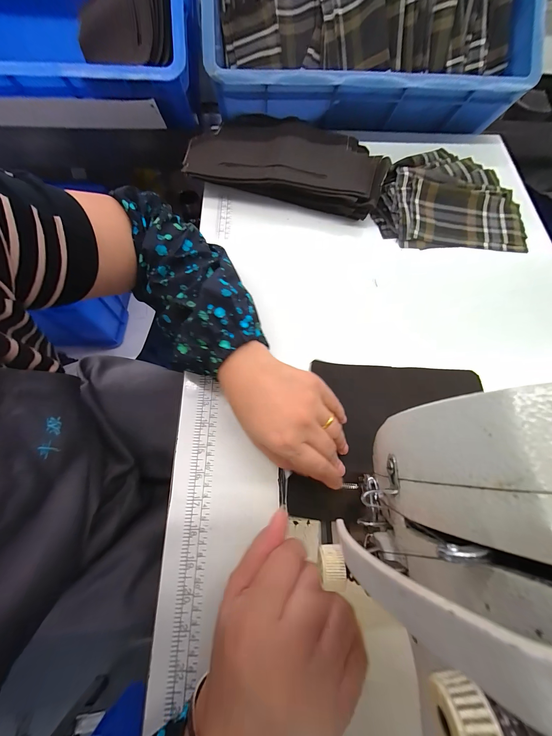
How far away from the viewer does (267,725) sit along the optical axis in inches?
5.03

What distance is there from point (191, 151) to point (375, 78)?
12.23 inches

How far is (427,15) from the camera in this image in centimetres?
39.9

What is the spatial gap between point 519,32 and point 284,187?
0.468m

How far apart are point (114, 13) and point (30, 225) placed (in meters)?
0.546

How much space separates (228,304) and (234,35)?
1.723 ft

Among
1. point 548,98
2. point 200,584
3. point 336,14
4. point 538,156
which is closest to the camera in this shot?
point 200,584

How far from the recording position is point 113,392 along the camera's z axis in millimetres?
402

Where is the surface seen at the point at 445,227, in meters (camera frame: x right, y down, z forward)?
(0.257, -0.213, 0.384)

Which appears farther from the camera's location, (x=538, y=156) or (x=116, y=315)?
(x=538, y=156)

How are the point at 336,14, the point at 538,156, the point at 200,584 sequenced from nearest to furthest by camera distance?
the point at 200,584
the point at 336,14
the point at 538,156

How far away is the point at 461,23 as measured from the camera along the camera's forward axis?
0.400m

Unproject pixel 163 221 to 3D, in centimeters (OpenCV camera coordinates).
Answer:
(-12.0, -15.6, 27.1)

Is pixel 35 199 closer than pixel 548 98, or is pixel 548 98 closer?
pixel 35 199

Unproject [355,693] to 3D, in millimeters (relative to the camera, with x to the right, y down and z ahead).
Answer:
(43, 176, 137)

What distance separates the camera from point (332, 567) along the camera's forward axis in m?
0.132

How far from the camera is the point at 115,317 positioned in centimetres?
64.8

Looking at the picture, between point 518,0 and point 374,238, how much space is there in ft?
1.509

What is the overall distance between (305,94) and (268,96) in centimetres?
5.9

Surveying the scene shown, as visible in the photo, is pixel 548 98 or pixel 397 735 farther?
pixel 548 98

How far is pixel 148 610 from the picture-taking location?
0.363m

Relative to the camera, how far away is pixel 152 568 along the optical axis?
1.190 feet

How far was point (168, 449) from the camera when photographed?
360 millimetres
